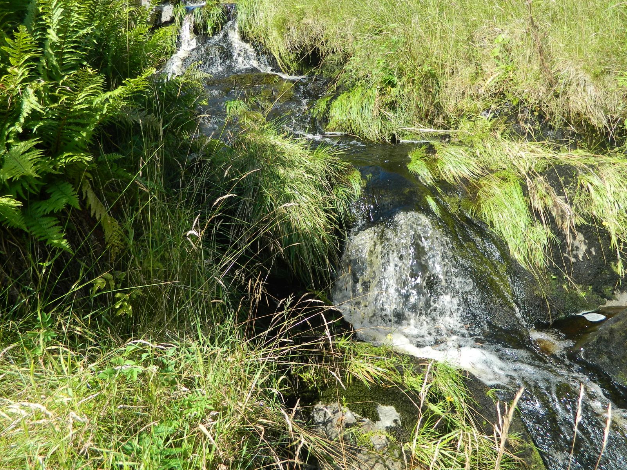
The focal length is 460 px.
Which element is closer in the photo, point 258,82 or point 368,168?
point 368,168

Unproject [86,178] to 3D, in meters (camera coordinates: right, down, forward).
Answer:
(-1.22, -0.31, 2.47)

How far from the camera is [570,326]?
391 cm

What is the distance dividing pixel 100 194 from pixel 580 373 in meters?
3.49

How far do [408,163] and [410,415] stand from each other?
9.53 ft

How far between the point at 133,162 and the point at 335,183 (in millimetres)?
2130

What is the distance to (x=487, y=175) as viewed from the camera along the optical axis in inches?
182

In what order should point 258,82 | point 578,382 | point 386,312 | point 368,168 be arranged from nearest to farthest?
point 578,382 → point 386,312 → point 368,168 → point 258,82

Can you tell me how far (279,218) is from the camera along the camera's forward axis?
12.4 ft

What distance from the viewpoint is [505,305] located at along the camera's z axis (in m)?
3.96

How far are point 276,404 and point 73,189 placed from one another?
1.47 metres

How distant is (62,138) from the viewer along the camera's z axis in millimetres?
2284

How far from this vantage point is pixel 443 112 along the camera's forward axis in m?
5.68

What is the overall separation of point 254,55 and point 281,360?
21.0 feet

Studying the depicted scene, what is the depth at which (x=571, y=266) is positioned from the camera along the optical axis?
4119mm

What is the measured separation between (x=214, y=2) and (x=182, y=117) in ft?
20.1

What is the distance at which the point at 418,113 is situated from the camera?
5777 mm

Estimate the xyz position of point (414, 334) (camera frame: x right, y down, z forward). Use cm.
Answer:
(85, 83, 386)

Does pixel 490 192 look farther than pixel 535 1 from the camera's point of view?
No

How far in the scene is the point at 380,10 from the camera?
650 cm

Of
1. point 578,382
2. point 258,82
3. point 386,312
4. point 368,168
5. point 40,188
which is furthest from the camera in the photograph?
point 258,82

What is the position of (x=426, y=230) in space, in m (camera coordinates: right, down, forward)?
(1.04, -0.04, 4.25)
